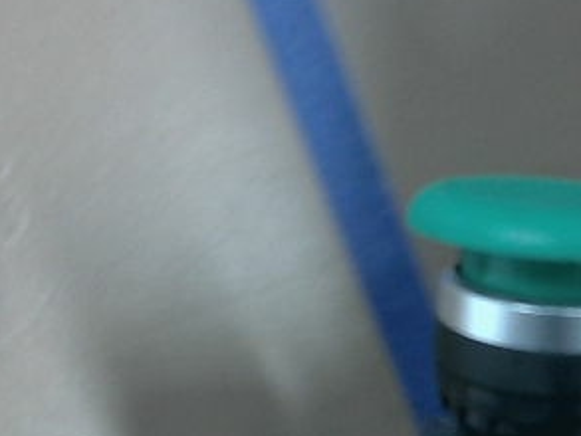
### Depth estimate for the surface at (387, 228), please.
15.0 cm

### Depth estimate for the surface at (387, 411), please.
15.5 cm

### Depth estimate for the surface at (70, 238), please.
15.8 cm

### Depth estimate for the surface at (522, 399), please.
11.7 cm

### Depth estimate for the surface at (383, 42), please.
14.6 cm

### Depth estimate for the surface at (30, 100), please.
15.5 cm

